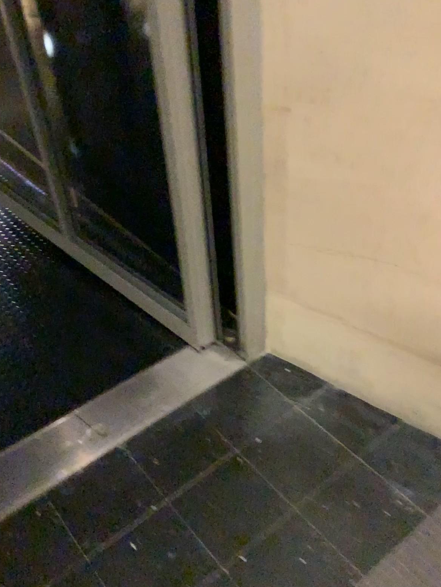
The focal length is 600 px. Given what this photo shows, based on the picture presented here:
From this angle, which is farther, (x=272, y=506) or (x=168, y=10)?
(x=272, y=506)

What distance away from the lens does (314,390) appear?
5.05ft

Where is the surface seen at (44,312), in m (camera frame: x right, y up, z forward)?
(-0.56, -0.06, 1.91)

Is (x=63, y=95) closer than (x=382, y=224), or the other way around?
(x=382, y=224)

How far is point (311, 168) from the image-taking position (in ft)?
4.02

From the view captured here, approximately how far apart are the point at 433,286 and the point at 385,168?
10.2 inches

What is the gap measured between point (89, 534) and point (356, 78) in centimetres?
106

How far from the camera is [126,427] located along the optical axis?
149cm

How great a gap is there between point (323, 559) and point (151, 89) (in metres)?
1.05

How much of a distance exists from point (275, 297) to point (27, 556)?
0.80m

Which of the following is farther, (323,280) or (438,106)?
(323,280)

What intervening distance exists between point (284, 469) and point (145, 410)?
39 cm

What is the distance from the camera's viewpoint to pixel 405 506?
1265 millimetres

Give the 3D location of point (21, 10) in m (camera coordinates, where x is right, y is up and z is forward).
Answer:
(-0.52, 0.74, 1.60)

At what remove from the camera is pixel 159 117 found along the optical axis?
1303mm

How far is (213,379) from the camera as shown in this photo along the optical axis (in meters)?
1.60

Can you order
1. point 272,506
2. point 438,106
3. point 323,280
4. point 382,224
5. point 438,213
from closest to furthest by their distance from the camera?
point 438,106 → point 438,213 → point 382,224 → point 272,506 → point 323,280

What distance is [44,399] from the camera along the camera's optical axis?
1594 mm

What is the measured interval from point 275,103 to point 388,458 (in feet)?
2.71

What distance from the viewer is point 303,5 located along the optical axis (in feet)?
3.42

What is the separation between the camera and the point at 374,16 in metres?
0.98

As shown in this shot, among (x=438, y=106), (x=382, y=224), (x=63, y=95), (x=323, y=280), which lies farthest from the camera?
(x=63, y=95)

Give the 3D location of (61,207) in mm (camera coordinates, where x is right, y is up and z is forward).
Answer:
(-525, 283, 1991)
